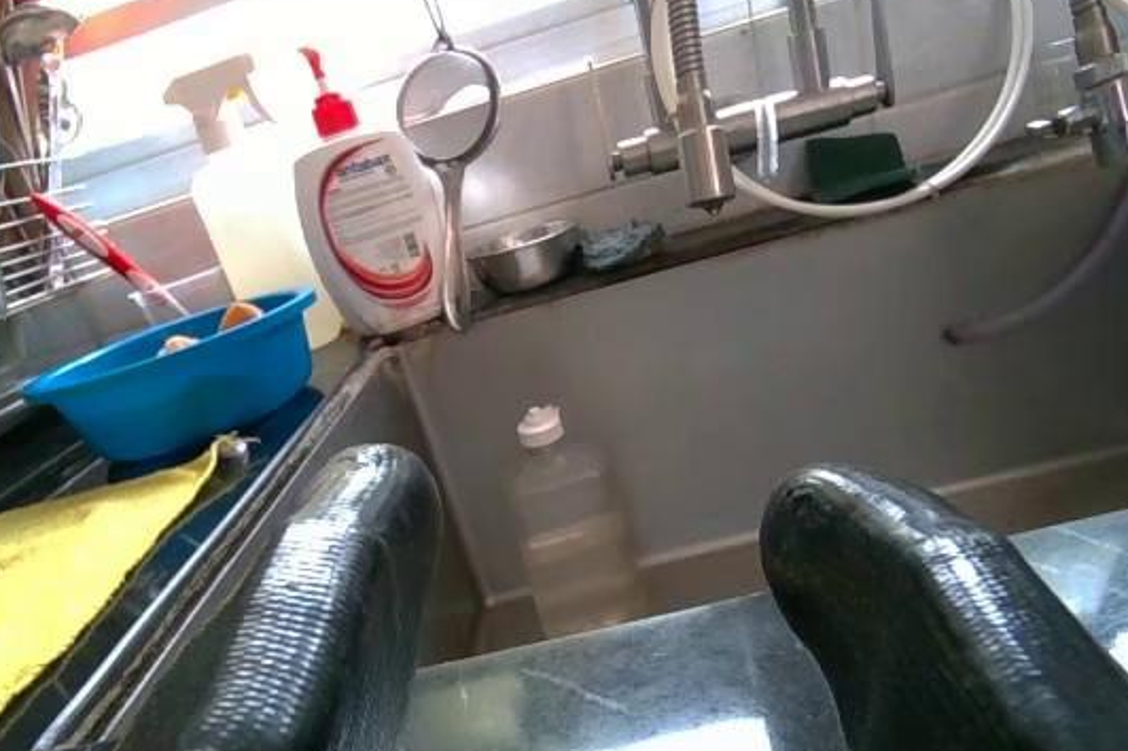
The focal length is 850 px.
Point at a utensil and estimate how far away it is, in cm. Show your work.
Pixel: (452, 88)
Endpoints: (448, 49), (448, 321)
Span in the image = 321 - 49 = 272 px
Actual span ~ 19.0 cm
Distance from the camera = focal length * actual span / span in the image = 850 * 19.0 / 272 = 59.4 cm
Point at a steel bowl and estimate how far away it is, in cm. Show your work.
Pixel: (522, 262)
Endpoints: (478, 275), (579, 242)
Span in the image = sqrt((579 - 478)**2 + (275 - 242)**2) = 106 px
Actual span ~ 7.5 cm
Distance from the camera = focal length * actual span / span in the image = 850 * 7.5 / 106 = 60.1 cm
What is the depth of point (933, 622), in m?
0.067
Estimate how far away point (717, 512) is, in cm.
65.5
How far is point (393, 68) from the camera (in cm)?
66.7
